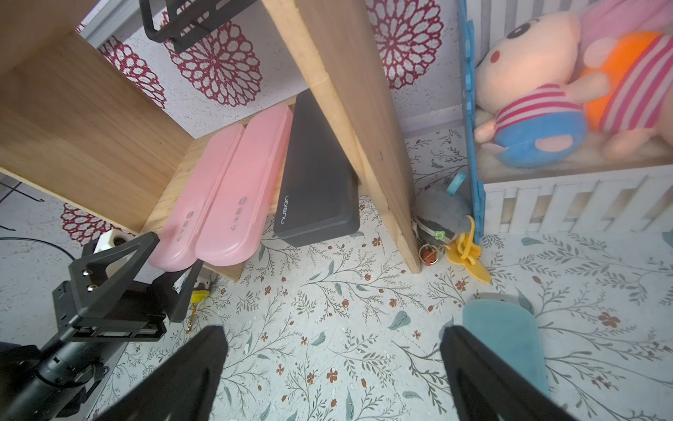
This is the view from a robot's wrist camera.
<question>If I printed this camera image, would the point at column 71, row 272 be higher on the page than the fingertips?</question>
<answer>yes</answer>
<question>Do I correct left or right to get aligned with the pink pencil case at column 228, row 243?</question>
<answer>left</answer>
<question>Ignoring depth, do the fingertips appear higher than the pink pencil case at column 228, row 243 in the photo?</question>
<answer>no</answer>
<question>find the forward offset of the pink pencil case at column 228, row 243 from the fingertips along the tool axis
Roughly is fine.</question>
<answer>12 centimeters</answer>
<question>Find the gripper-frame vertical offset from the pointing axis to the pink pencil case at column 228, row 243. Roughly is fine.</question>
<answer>down: 4 centimeters</answer>
